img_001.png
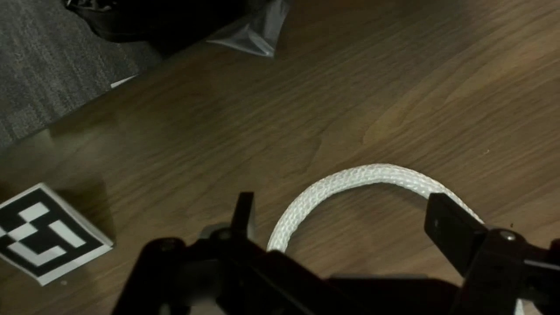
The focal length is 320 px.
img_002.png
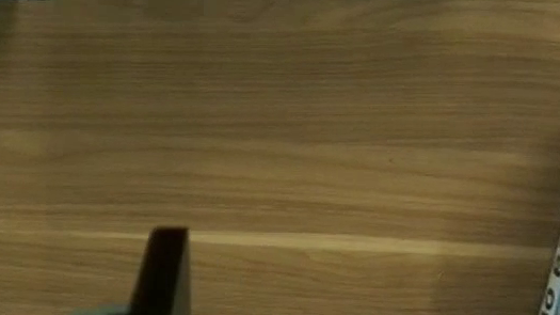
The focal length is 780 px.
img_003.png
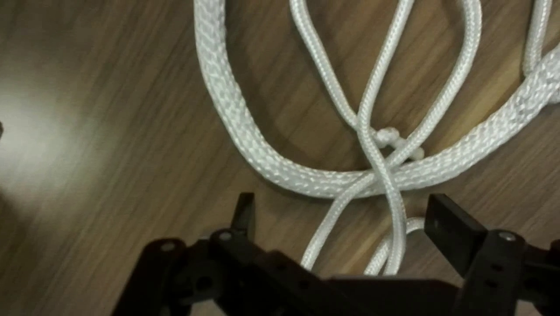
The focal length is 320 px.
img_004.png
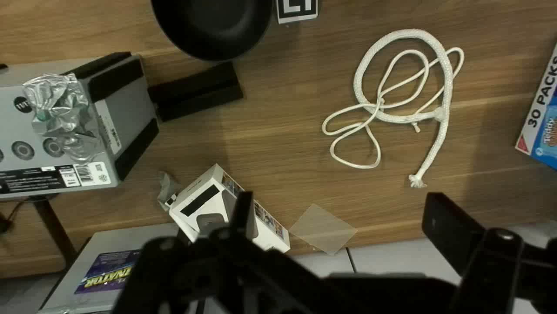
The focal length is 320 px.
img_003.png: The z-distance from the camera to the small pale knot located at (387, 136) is 16.1 cm.
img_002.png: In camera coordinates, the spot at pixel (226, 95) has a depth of 61.8 cm.
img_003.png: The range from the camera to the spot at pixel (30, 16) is 14.5 cm.
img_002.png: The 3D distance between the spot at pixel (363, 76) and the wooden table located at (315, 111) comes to 4.6 cm.
